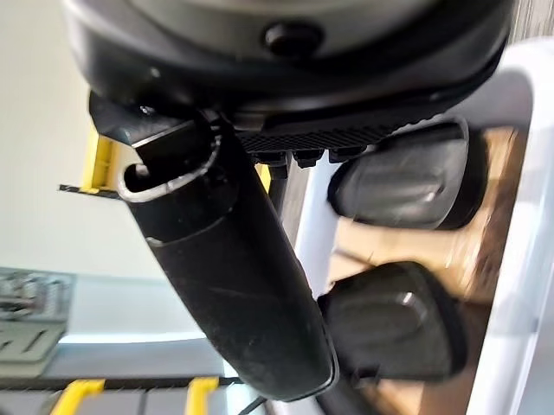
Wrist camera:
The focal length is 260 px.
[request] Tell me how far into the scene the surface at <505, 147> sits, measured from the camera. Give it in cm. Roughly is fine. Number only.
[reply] 30
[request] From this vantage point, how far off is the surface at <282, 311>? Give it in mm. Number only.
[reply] 76
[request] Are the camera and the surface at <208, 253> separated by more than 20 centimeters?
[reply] No
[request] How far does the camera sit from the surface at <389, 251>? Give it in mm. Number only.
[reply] 426
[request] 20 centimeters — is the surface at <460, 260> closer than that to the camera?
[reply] No
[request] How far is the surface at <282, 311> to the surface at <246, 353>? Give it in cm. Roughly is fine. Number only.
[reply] 2
